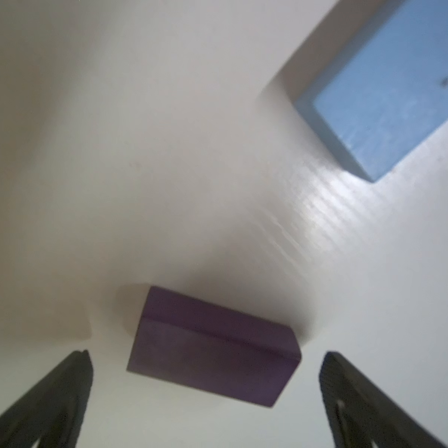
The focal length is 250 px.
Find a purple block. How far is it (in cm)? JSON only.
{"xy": [203, 346], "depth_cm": 8.9}
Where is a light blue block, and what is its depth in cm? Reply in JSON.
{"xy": [427, 53], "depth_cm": 5.6}
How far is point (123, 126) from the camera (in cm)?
7.5
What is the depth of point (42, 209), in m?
0.085
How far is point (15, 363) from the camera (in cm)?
11.4
